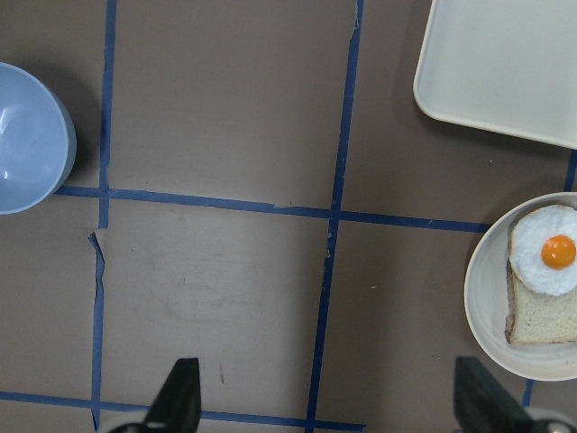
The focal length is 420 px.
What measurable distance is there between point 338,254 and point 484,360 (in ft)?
0.670

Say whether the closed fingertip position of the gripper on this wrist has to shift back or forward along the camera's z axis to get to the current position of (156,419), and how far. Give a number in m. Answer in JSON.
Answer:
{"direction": "back", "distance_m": 0.049}

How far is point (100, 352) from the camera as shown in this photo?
0.454 meters

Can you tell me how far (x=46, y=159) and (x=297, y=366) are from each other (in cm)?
33.8

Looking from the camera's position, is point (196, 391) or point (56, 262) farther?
point (56, 262)

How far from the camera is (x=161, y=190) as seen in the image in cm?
43.2

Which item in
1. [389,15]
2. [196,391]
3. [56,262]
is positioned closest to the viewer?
[196,391]

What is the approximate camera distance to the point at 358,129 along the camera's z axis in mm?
426

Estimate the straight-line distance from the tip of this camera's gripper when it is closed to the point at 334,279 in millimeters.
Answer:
288

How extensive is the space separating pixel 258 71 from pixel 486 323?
0.356m

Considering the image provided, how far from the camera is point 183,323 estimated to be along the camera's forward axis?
17.75 inches

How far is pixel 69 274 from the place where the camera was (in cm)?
44.2

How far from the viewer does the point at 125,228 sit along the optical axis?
43.6 centimetres

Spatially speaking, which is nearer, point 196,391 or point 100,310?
point 196,391

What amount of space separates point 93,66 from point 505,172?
43.3 centimetres

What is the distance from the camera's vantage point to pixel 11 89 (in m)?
0.392

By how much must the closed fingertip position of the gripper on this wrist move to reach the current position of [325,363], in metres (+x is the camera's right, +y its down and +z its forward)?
(0.024, 0.105, 0.299)

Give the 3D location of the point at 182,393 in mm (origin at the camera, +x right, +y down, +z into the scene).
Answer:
(-33, 53, 125)

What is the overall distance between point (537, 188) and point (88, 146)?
46.7 centimetres

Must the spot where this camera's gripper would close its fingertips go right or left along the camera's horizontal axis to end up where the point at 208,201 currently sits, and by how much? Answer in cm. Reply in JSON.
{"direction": "left", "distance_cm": 9.9}

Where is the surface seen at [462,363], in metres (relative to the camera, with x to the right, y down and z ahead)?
(0.058, 0.050, 0.141)

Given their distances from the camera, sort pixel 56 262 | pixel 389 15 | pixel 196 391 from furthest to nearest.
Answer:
pixel 56 262
pixel 389 15
pixel 196 391

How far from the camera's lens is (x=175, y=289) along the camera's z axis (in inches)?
17.54

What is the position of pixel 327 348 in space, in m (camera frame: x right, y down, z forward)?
(0.039, 0.146, 0.457)

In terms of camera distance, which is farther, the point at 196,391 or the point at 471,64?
the point at 471,64

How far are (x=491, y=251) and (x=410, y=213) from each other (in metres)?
0.092

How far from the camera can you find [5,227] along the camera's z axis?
1.425 ft
